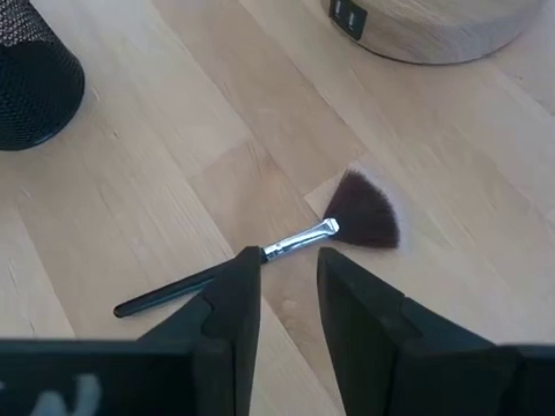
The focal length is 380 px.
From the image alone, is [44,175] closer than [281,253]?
No

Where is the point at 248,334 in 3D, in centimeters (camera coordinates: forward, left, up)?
(7.5, 0.6, -2.5)

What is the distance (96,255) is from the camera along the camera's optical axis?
201 mm

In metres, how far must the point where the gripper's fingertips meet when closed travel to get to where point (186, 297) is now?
0.101

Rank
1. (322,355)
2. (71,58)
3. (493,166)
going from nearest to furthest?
(322,355), (493,166), (71,58)

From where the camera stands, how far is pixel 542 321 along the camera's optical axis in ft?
0.598

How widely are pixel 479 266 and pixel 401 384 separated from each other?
153 mm

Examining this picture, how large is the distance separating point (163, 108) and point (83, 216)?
81 millimetres

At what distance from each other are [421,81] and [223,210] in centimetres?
14.0

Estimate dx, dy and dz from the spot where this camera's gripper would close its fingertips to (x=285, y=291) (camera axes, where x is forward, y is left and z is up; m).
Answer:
(0.082, 0.001, -0.023)

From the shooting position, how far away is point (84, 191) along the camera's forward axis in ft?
0.704

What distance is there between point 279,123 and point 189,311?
0.172m

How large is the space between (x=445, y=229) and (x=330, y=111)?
0.301 feet

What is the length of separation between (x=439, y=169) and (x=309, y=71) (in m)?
0.097

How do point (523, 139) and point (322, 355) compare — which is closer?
point (322, 355)

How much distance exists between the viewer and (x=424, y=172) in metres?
0.210

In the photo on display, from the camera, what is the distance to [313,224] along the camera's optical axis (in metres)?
0.202

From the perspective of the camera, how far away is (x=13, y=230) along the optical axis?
208 mm

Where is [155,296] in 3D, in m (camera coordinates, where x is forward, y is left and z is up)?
(0.190, 0.063, -0.045)

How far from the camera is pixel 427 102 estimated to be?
224 mm

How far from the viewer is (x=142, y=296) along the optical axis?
0.627 ft

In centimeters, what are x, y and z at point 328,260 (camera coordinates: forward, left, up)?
(9.7, -1.3, -1.3)

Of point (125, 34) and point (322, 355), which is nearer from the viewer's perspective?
point (322, 355)

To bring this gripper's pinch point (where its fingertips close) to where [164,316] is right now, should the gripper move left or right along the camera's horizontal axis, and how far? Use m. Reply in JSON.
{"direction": "left", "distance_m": 0.062}

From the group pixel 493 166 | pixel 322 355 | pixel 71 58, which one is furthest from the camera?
pixel 71 58

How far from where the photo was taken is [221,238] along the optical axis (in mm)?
202

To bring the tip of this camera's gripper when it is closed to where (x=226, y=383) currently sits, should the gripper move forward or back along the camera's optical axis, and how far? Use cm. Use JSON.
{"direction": "back", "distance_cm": 5.9}
